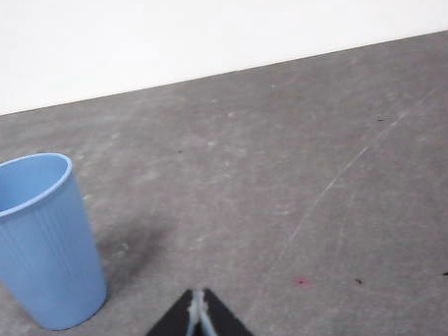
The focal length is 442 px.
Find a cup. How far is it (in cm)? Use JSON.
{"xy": [32, 238], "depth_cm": 26.4}
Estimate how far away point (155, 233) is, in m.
0.389
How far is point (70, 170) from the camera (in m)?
0.283
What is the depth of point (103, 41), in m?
0.737
